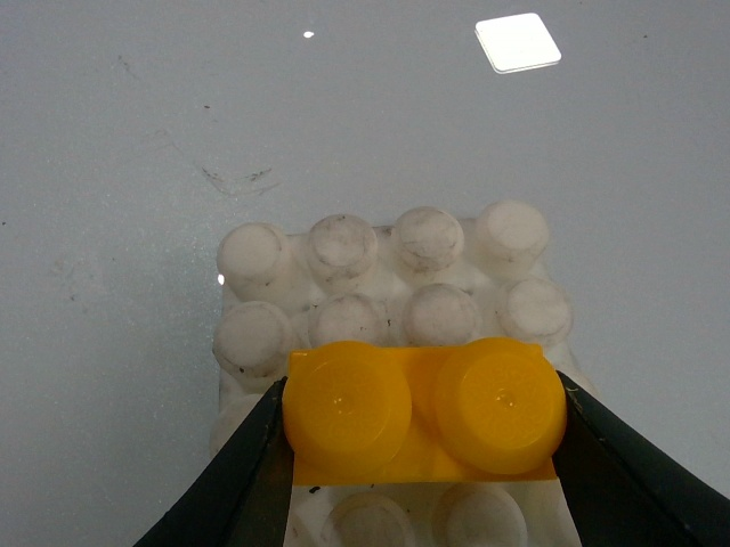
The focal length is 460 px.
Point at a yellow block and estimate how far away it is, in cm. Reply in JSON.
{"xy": [475, 410], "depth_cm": 8.9}
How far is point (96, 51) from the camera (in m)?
0.25
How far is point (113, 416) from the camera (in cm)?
16.4
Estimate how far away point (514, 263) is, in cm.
16.0
